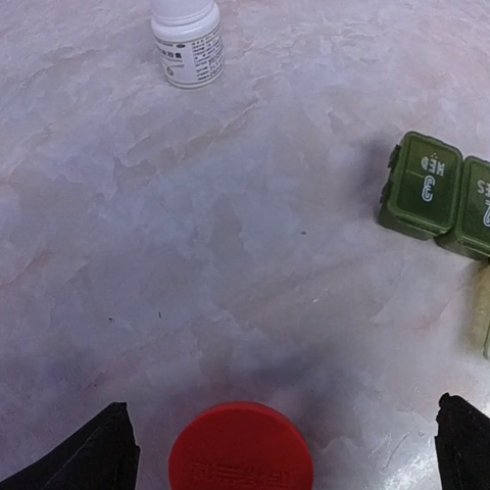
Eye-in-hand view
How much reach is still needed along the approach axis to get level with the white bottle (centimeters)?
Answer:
~10.5 centimetres
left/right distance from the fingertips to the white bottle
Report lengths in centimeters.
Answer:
4.4 centimetres left
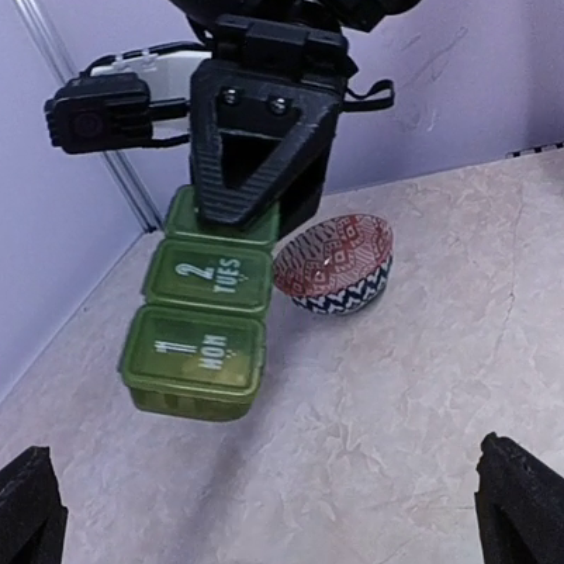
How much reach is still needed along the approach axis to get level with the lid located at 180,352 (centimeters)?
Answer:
~4.7 centimetres
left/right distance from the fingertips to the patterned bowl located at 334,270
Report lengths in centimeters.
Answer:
7.3 centimetres right
